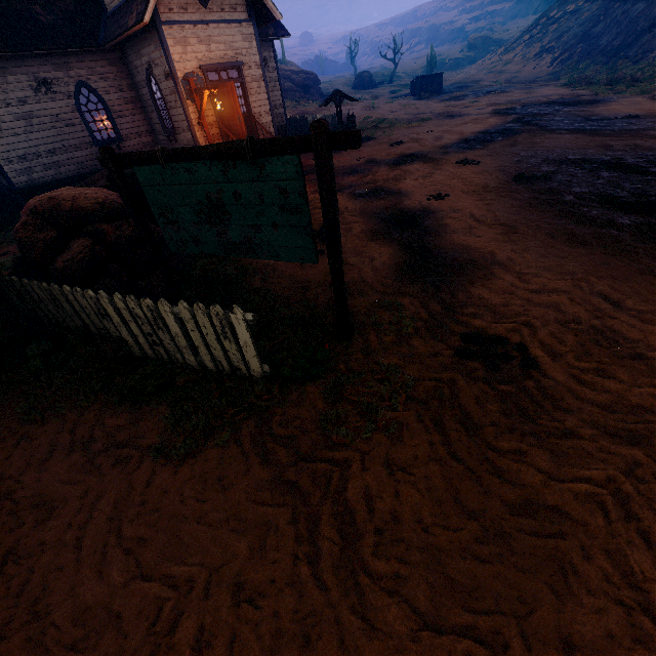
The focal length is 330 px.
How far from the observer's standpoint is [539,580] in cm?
205

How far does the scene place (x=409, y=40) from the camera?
75125 mm

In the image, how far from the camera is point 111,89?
13.7 meters

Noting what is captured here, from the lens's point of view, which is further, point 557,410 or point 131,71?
point 131,71

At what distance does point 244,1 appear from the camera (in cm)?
1260

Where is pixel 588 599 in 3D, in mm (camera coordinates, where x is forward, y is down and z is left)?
(1937, 1601, -1540)

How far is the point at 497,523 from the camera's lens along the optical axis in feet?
7.59

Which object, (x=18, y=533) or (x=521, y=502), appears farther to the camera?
(x=18, y=533)

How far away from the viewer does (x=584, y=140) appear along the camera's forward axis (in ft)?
34.9

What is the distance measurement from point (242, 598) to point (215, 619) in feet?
0.61

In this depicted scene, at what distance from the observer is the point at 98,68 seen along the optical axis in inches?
521

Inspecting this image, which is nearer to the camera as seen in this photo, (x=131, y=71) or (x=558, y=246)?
(x=558, y=246)

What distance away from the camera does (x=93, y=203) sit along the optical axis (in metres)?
5.35

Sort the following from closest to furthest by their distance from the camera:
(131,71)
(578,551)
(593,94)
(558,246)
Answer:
(578,551) → (558,246) → (131,71) → (593,94)

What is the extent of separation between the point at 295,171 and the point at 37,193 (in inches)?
620

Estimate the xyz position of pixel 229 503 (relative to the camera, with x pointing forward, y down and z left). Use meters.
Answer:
(2.69, 1.44, 0.81)

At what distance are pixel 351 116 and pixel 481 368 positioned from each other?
53.9 ft

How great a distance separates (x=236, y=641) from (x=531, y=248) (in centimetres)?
613

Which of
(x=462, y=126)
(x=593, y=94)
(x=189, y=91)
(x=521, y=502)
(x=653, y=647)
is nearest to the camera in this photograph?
(x=653, y=647)

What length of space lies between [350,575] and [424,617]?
499 mm

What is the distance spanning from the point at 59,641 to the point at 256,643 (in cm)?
133

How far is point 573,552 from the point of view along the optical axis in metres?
2.12

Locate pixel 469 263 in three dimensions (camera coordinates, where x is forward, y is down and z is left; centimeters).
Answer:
(530, -103, -229)
